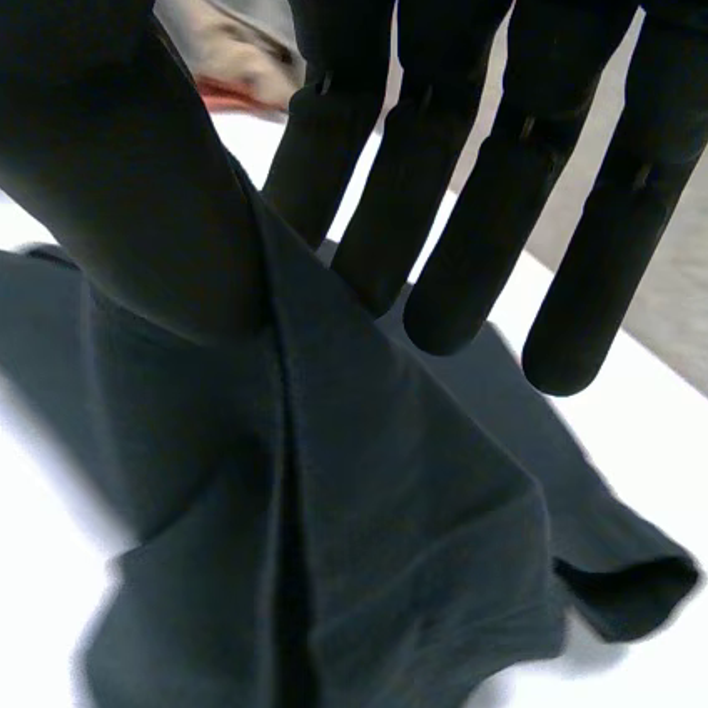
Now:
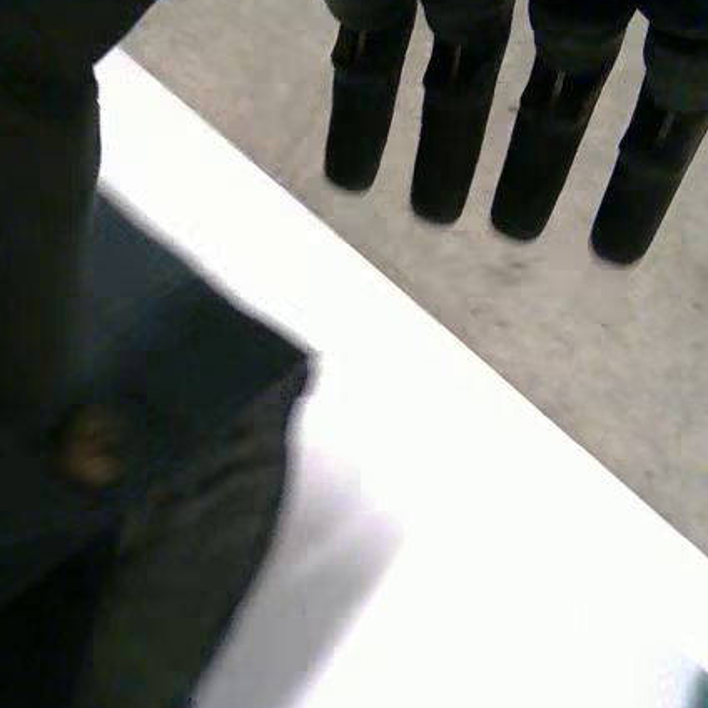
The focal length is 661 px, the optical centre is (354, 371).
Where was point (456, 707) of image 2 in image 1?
out of view
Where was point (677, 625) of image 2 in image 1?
out of view
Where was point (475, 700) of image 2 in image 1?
out of view
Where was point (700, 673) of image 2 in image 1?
out of view
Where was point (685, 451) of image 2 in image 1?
out of view
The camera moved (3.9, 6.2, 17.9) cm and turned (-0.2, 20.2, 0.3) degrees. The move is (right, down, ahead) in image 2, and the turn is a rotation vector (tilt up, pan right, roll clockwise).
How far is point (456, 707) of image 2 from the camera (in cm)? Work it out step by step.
Match in image 1: out of view, so can't triangulate
Depth by eye ≈ 22.4 cm
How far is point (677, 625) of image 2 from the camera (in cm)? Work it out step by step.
Match in image 1: out of view, so can't triangulate
Depth by eye ≈ 37.8 cm
